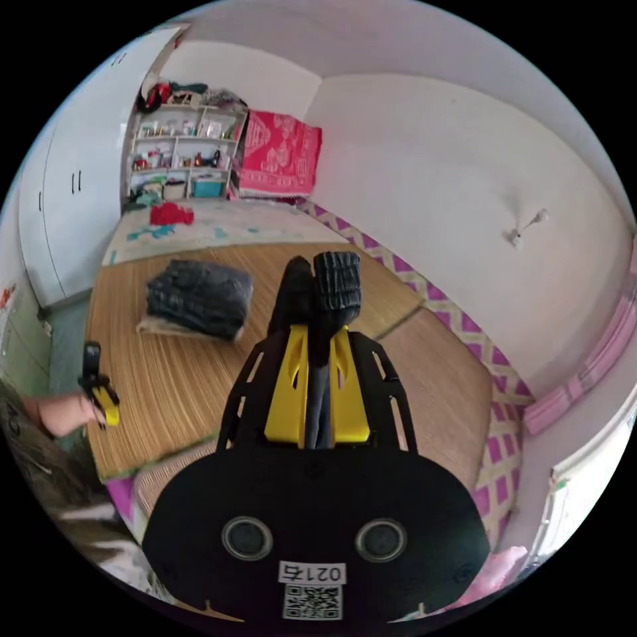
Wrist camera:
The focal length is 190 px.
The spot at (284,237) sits 228.1 cm from the camera.
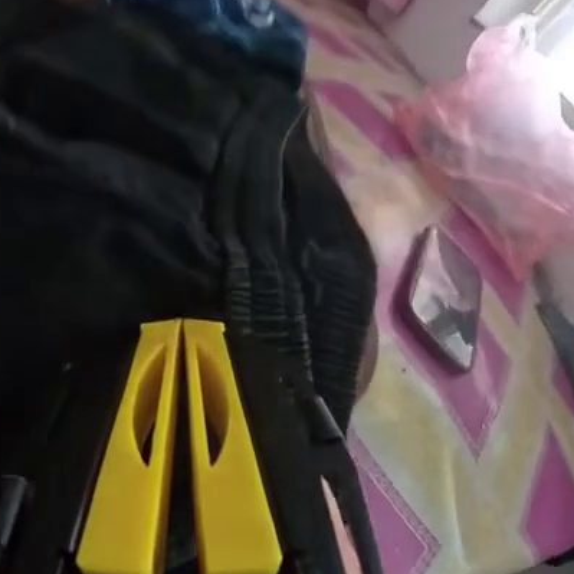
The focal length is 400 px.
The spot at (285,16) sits 88.3 cm from the camera.
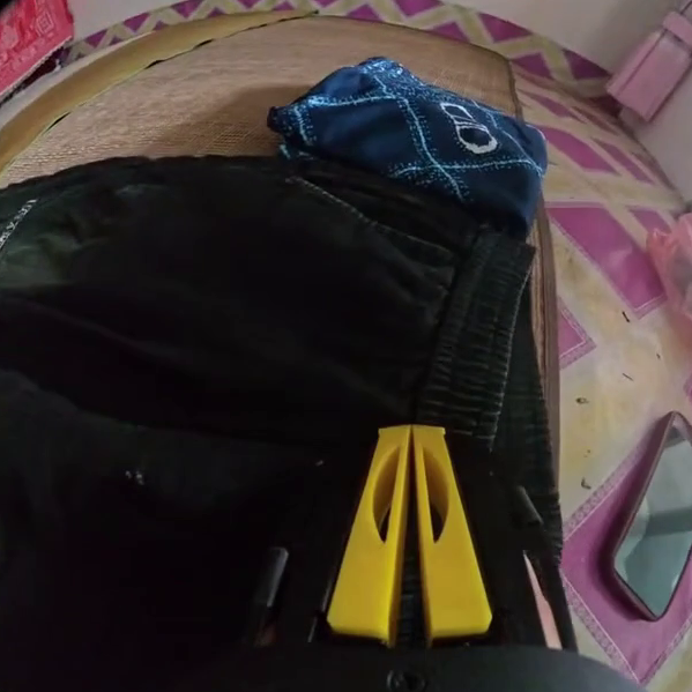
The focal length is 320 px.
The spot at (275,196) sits 44.7 cm from the camera.
